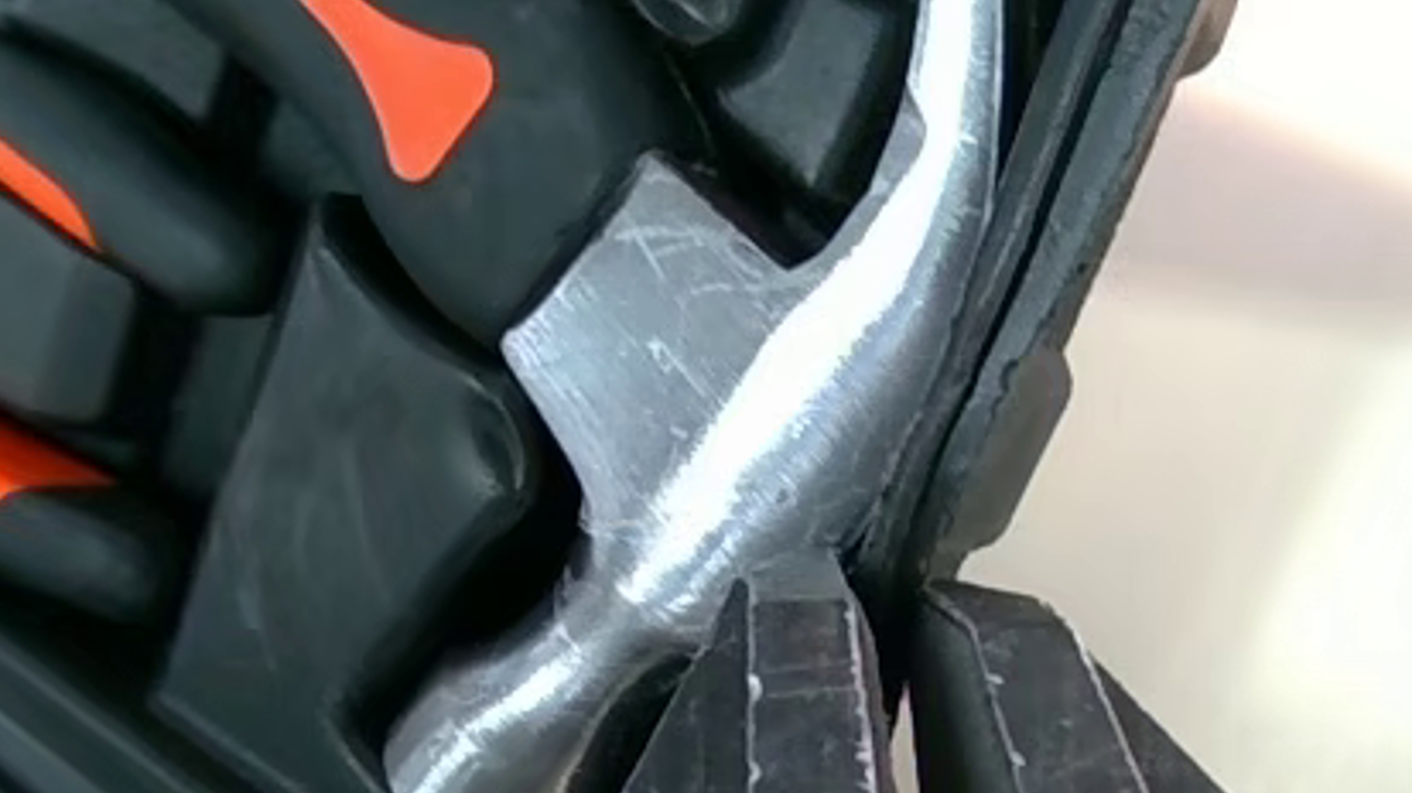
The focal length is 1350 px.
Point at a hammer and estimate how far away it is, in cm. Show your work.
Position in the image: (726, 394)
Edges: (607, 222), (906, 446)
Apparent size = √((906 - 607)² + (446 - 222)²) = 374 px
Physical size ≈ 2.7 cm
Distance from the camera = focal length × physical size / apparent size = 1350 × 2.7 / 374 = 9.7 cm
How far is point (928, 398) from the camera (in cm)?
9.4
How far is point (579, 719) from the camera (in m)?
0.11
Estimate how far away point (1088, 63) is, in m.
0.09
